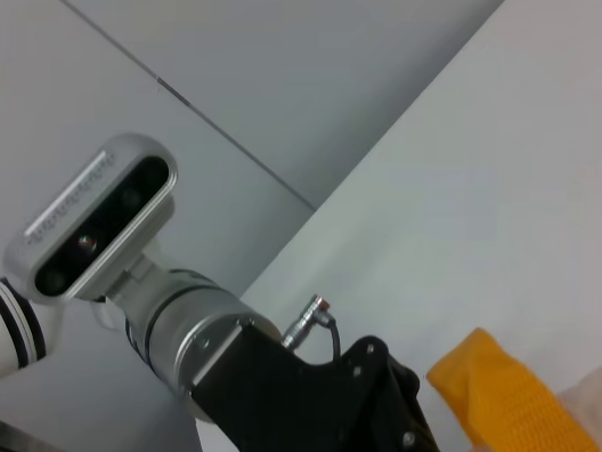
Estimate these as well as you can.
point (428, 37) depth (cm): 79.1
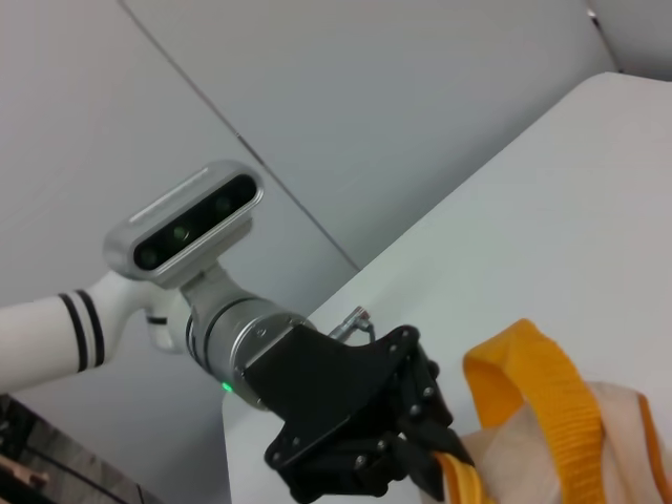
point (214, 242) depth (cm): 33.6
